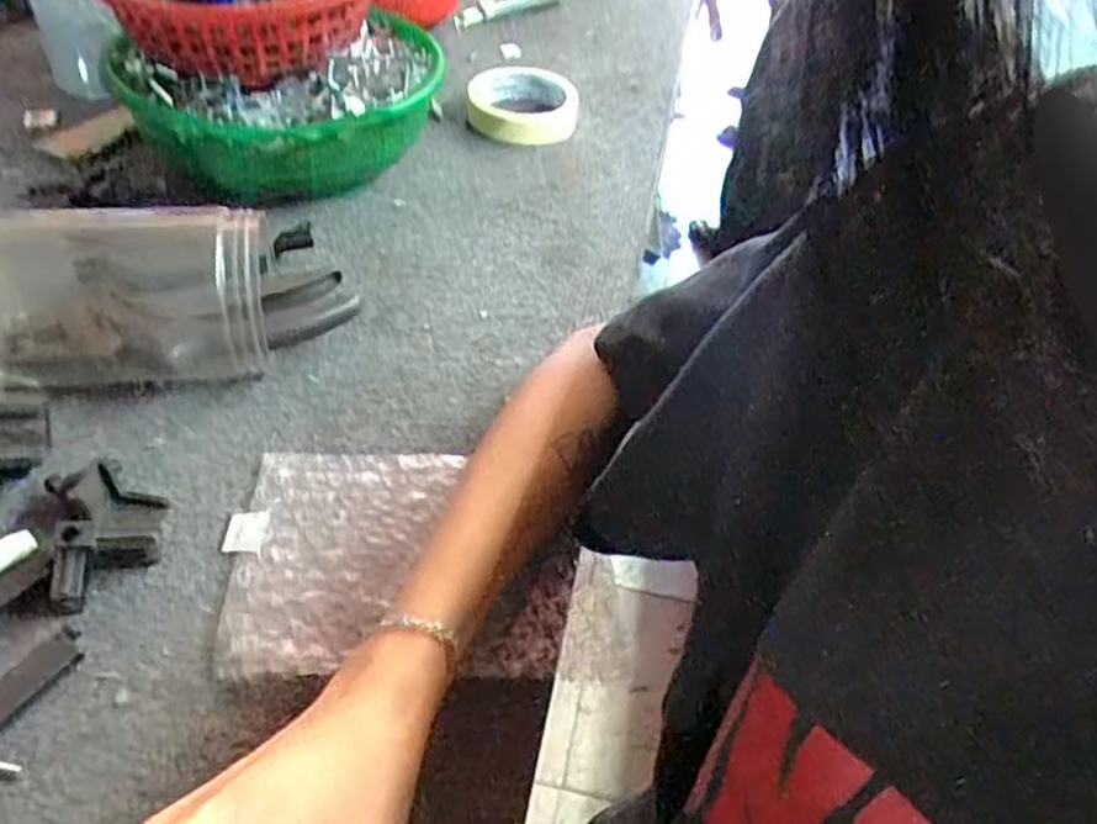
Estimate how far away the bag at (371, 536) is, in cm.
39.4
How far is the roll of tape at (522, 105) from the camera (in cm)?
72.9
